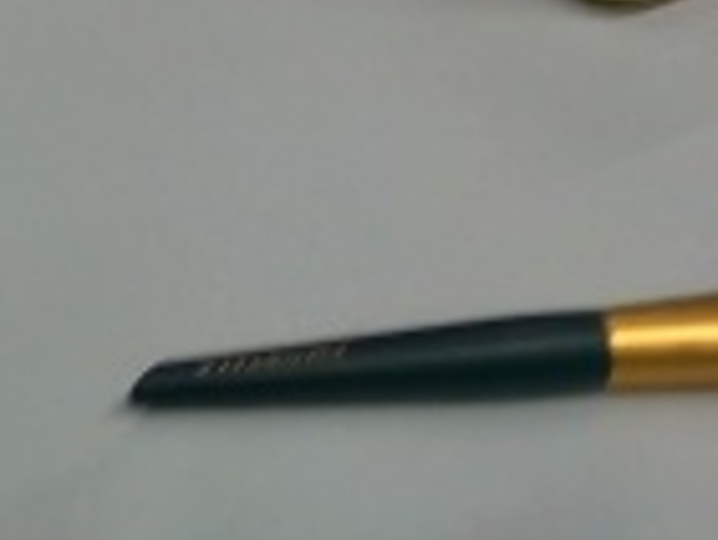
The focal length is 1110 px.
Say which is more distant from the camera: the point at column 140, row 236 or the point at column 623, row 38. Looks like the point at column 623, row 38.
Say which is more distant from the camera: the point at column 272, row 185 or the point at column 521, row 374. Looks like the point at column 272, row 185.
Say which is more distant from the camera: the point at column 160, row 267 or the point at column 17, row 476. Looks like the point at column 160, row 267.
